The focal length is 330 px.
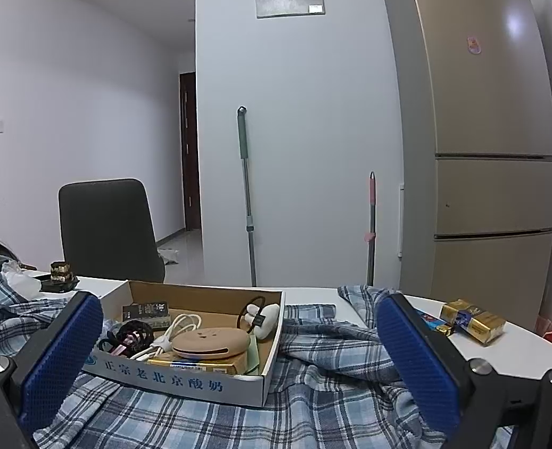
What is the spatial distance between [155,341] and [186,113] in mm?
4307

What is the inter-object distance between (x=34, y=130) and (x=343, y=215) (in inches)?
80.59

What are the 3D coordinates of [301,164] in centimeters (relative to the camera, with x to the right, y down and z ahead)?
(11.6, -27.1, 146.6)

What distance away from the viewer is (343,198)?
4.815 ft

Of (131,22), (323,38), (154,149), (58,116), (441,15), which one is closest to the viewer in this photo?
(441,15)

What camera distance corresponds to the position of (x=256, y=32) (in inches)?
54.03

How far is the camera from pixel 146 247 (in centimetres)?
125.3

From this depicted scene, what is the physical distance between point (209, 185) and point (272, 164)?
318 mm

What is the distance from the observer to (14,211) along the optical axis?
1.602 metres

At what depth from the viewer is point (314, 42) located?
1.349 meters

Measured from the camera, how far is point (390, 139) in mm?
1389

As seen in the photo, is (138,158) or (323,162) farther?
(138,158)

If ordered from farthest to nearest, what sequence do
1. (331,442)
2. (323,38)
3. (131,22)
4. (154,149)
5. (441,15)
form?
(154,149)
(131,22)
(323,38)
(441,15)
(331,442)

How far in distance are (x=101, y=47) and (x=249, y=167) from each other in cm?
213.0

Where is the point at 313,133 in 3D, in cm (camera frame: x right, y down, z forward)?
(17.3, -40.4, 143.3)

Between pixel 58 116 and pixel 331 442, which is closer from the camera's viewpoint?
pixel 331 442

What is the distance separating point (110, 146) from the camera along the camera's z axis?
2.662 metres

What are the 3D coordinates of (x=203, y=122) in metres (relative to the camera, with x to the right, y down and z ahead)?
(-0.342, -0.487, 1.488)

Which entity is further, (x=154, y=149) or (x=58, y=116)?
(x=154, y=149)

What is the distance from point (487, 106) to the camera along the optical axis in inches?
32.99

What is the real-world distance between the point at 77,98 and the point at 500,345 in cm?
284.7

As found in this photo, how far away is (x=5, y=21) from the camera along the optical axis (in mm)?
1236

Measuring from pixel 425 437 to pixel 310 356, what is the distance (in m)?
0.156
